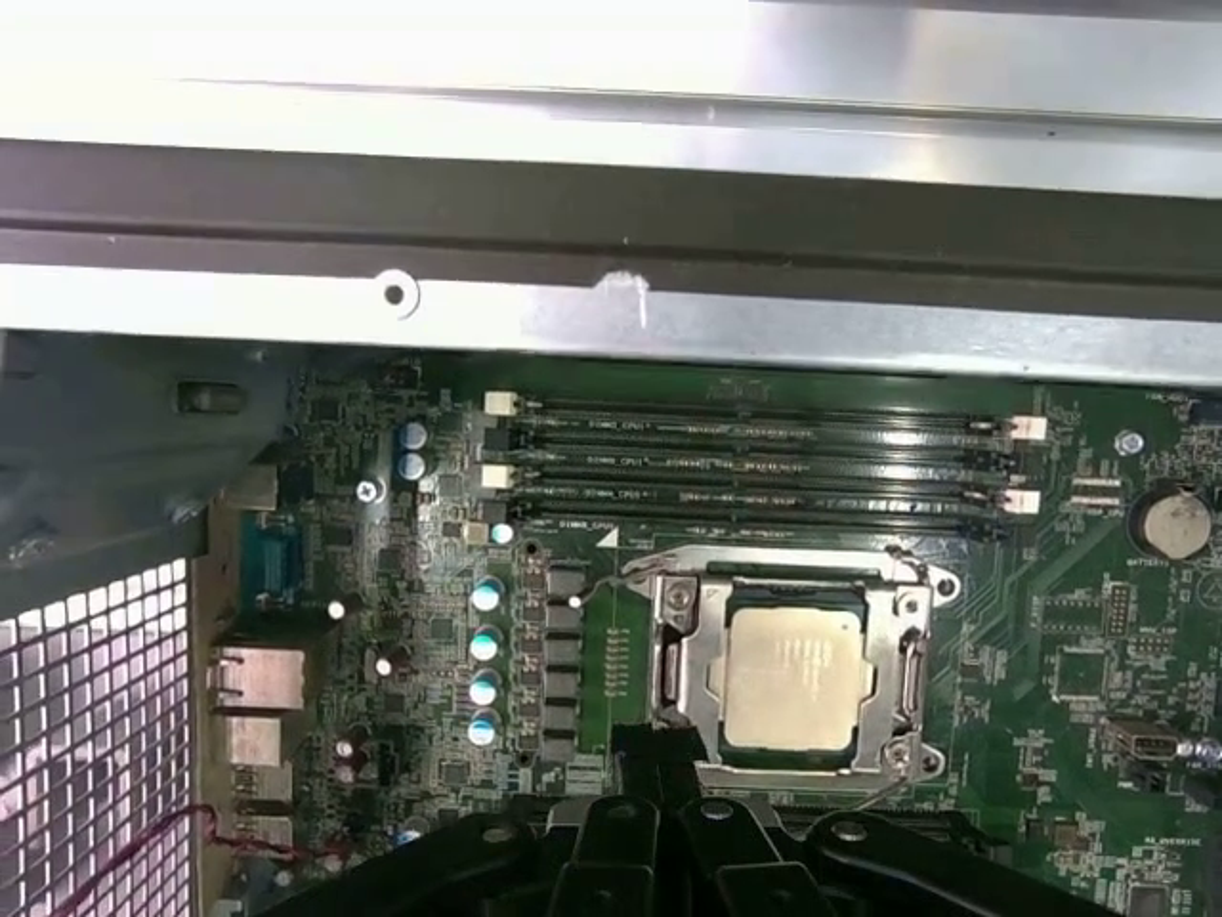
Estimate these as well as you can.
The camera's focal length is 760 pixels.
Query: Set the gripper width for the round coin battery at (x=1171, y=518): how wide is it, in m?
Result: 0.024 meters.
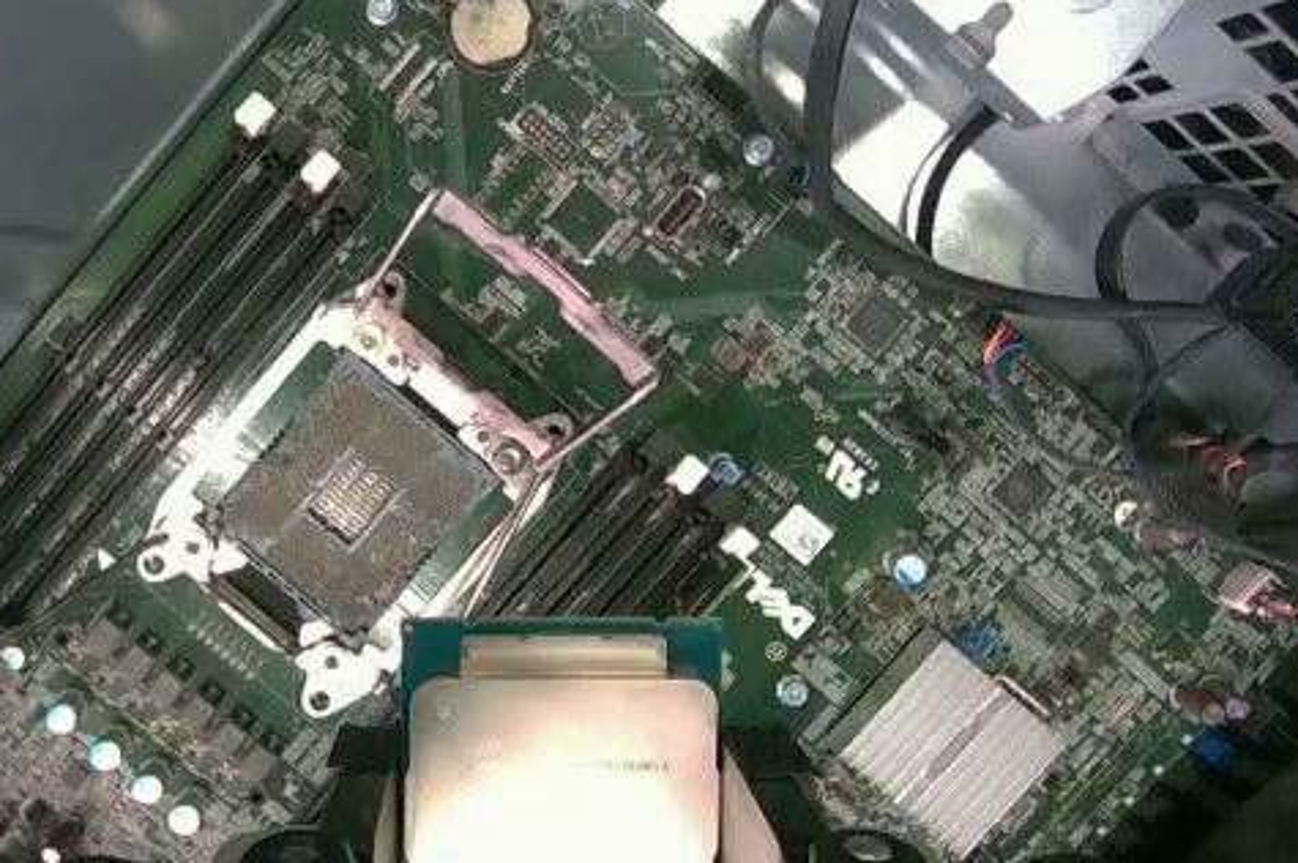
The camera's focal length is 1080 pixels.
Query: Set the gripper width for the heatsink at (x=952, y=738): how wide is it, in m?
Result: 0.044 meters.
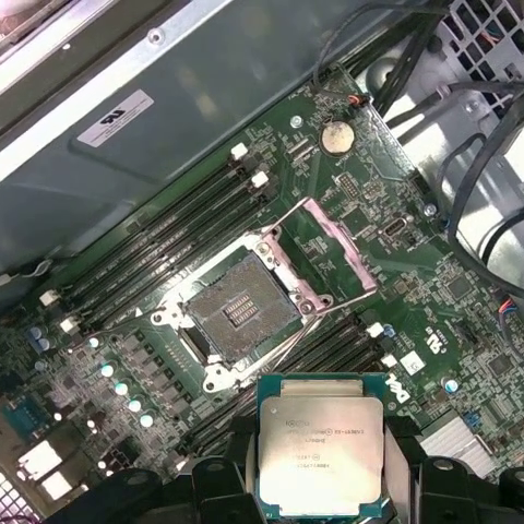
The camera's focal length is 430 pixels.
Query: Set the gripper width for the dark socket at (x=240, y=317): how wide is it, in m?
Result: 0.058 meters.
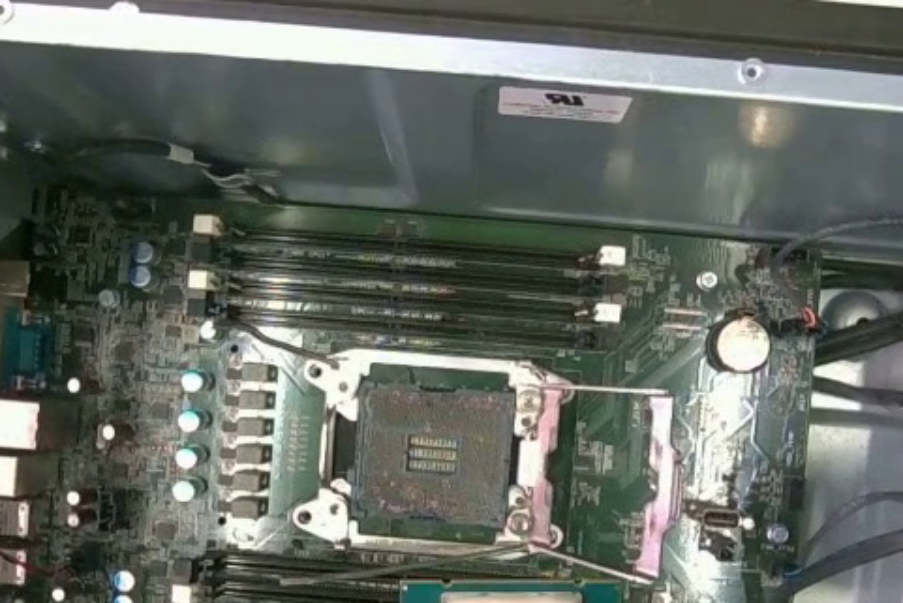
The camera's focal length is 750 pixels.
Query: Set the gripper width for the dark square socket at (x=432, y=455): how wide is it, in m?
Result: 0.059 meters.
